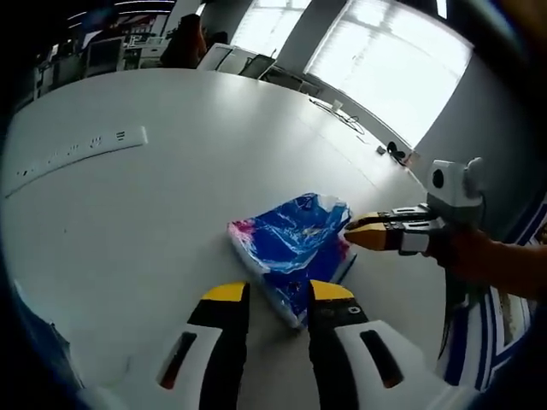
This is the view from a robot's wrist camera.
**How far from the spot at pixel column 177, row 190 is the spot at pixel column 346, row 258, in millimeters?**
Roughly 207 millimetres in a straight line.

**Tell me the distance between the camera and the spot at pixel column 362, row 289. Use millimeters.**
I'd estimate 183 millimetres.

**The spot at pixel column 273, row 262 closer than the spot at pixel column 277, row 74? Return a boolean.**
True

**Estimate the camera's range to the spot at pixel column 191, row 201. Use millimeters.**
167 millimetres from the camera.

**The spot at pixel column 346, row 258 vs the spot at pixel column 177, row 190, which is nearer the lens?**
Going with the spot at pixel column 177, row 190.

